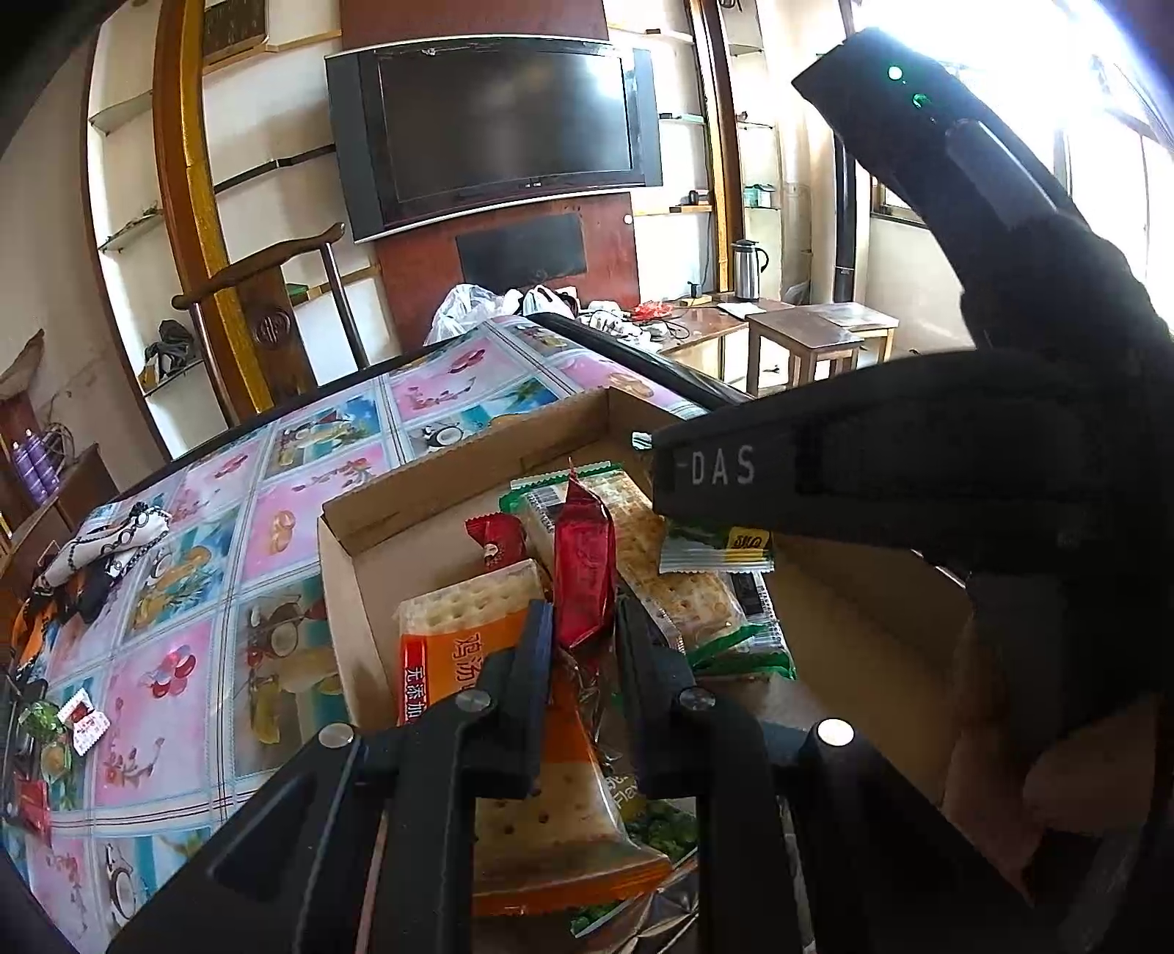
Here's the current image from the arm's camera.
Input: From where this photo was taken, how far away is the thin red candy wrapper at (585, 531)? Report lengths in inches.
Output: approx. 5.6 in
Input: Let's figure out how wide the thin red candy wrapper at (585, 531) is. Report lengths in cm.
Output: approx. 1.8 cm
